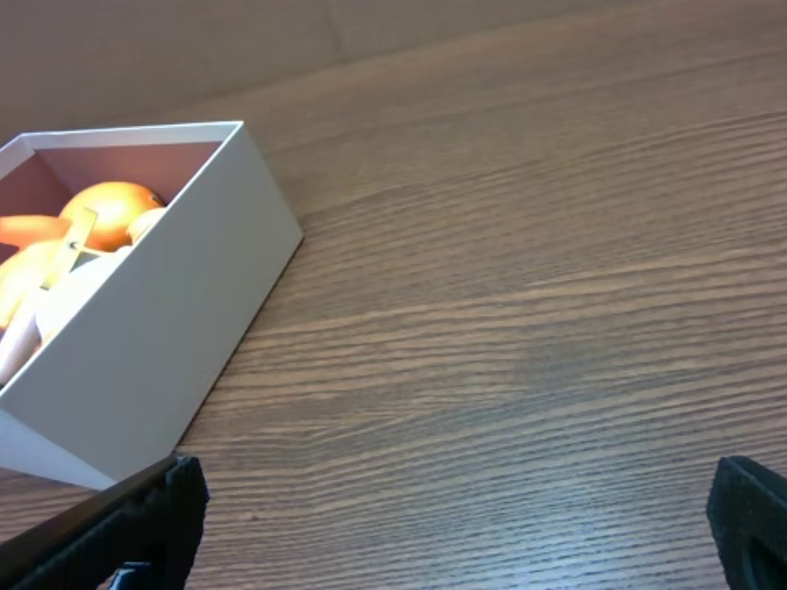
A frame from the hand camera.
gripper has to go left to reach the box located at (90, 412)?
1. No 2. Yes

2

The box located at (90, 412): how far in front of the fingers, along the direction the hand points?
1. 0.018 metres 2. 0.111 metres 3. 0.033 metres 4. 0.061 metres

2

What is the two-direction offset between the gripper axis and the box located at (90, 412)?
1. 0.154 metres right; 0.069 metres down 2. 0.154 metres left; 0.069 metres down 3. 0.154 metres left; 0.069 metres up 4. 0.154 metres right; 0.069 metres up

2

